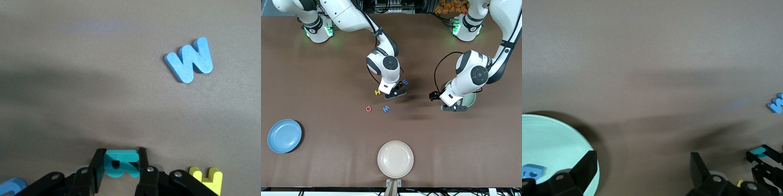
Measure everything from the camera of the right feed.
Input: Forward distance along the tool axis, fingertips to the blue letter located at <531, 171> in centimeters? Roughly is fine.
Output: 8 centimetres
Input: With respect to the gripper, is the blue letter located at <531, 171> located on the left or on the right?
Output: left
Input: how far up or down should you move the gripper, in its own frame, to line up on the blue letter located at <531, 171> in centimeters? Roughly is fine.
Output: 6 centimetres down
